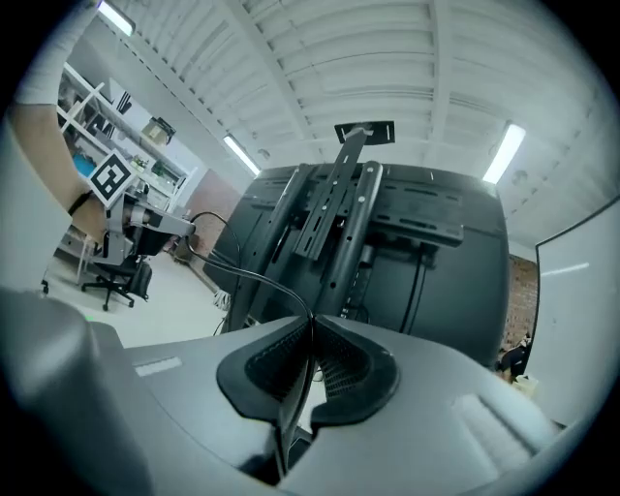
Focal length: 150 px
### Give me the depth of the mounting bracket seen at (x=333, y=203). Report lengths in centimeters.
Roughly 37.3 centimeters.

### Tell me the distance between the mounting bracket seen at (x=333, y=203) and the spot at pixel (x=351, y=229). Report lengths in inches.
4.9 inches or so.

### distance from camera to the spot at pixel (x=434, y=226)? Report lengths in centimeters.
Roughly 25.5 centimeters.

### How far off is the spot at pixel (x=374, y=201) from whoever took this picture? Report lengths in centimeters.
Approximately 29.5 centimeters.

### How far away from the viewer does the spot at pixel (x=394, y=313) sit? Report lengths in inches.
11.5 inches.

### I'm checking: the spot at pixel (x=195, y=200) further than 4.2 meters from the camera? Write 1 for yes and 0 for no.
1

